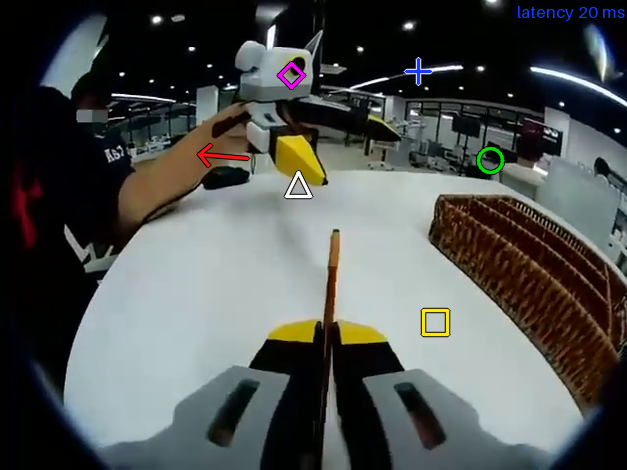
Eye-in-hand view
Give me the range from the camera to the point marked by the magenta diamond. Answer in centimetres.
17.1
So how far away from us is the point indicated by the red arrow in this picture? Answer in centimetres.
22.1
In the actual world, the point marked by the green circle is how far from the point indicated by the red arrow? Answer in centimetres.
477.4
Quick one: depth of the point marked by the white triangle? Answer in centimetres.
38.1
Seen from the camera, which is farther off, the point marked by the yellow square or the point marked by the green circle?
point marked by the green circle
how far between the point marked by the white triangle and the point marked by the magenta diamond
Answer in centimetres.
22.4
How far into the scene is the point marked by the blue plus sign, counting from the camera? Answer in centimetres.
338.4
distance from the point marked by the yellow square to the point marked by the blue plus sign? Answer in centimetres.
535.2
